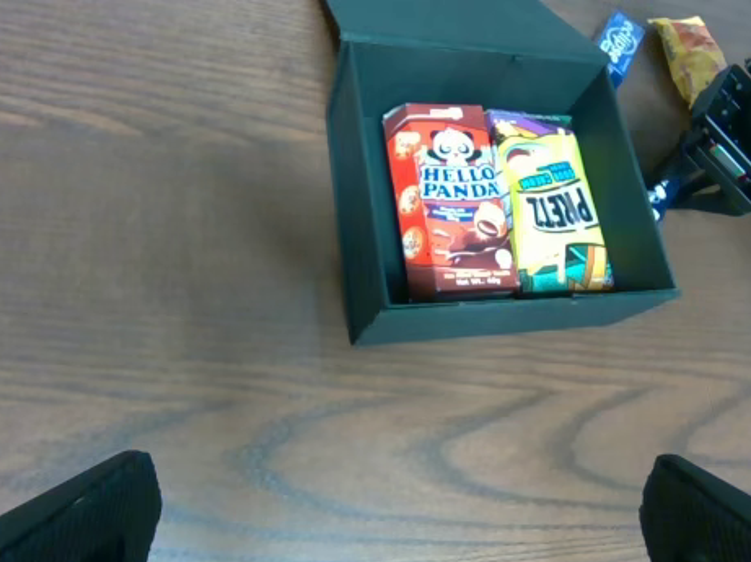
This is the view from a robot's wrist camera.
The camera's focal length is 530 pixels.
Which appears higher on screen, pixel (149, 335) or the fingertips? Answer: pixel (149, 335)
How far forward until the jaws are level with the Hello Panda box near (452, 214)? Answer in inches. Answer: around 10.4 inches
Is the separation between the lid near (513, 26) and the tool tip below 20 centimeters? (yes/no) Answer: no
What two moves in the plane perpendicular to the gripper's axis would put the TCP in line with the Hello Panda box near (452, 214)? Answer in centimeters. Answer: right by 3.6 centimeters, then down by 3.4 centimeters
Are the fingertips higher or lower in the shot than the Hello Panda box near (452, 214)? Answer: lower
